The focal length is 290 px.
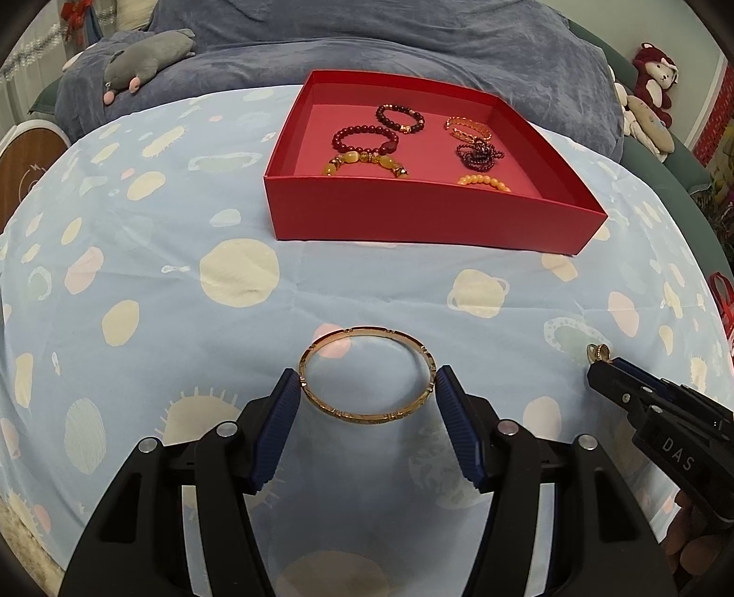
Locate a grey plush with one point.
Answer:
(144,61)

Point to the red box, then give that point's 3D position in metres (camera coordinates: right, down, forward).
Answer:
[436, 222], at (0.041, -0.046, 0.166)

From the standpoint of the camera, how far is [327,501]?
10.4cm

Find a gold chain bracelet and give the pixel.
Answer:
[468,129]

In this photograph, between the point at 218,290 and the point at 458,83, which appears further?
the point at 458,83

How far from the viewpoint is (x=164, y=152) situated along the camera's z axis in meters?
0.230

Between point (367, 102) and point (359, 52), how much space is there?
0.598 meters

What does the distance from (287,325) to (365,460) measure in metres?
0.078

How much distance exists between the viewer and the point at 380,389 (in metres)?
0.134

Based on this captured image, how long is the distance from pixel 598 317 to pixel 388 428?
0.181 m

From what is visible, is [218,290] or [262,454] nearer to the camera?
[262,454]

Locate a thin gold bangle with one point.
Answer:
(365, 416)

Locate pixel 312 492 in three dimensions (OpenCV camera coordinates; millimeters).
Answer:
(-24, 85, 105)

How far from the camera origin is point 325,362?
13.9 cm

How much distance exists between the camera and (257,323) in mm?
145

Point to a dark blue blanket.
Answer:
(412, 33)

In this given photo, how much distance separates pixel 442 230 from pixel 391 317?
0.214 ft

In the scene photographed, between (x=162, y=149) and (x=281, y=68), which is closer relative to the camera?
(x=162, y=149)

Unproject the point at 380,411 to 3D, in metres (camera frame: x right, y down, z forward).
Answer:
(0.006, 0.053, 0.129)

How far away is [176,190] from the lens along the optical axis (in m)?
0.196

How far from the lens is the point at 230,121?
0.876ft

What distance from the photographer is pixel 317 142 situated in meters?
0.242
